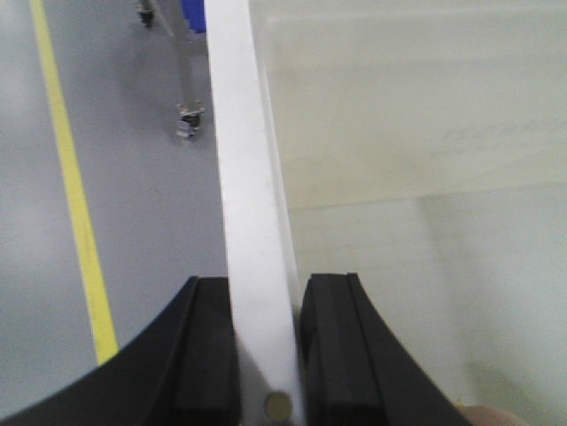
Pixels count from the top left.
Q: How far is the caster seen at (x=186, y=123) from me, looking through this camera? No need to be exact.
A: 1.5 m.
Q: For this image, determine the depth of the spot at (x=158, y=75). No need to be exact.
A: 1.7 m.
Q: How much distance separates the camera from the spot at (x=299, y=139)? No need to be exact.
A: 0.3 m.
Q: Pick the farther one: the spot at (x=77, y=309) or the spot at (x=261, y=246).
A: The spot at (x=77, y=309).
